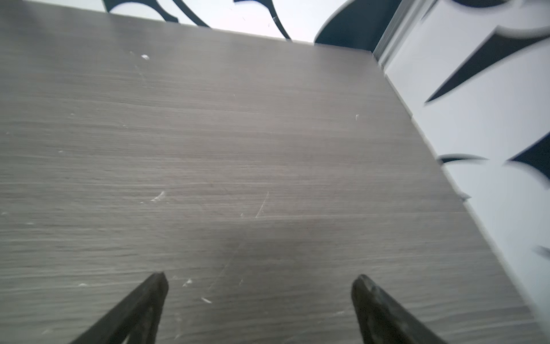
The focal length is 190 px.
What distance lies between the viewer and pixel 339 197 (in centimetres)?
19.4

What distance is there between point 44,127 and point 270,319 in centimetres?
25.7

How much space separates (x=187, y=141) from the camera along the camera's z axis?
199 millimetres

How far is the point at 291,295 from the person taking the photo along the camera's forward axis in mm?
139

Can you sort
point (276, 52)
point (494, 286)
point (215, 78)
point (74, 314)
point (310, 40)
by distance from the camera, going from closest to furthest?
point (74, 314)
point (494, 286)
point (215, 78)
point (276, 52)
point (310, 40)

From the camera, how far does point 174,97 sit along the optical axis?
23.2 cm

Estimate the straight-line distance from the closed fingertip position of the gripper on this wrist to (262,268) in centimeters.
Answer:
5.4

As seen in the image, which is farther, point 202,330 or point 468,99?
point 468,99

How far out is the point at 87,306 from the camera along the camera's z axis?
0.120m

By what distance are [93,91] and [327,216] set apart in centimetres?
28.4

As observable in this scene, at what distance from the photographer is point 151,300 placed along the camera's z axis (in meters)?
0.082

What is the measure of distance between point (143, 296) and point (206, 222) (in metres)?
0.081

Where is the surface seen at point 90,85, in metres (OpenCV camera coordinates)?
(-0.205, -0.094, 0.222)

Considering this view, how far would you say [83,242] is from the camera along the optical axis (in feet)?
0.451

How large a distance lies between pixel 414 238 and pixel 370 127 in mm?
144

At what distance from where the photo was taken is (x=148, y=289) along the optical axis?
0.081 metres

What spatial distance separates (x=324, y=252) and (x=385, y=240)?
2.46 inches

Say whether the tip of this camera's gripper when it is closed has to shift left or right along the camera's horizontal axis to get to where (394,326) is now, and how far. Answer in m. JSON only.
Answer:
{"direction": "right", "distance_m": 0.035}

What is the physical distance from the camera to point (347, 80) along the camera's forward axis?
0.320m

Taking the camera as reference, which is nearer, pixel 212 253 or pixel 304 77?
pixel 212 253

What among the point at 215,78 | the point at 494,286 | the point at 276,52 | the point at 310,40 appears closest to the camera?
the point at 494,286

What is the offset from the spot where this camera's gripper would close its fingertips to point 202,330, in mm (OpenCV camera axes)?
(-42, 42, 27)

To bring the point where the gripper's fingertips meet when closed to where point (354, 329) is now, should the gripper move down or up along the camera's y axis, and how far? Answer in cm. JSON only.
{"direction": "down", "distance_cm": 5.1}

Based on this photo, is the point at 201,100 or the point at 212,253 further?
the point at 201,100

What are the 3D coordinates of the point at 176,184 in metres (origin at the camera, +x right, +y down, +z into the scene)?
(-0.081, 0.009, 0.172)

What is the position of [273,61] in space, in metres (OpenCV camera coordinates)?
(0.009, -0.170, 0.316)
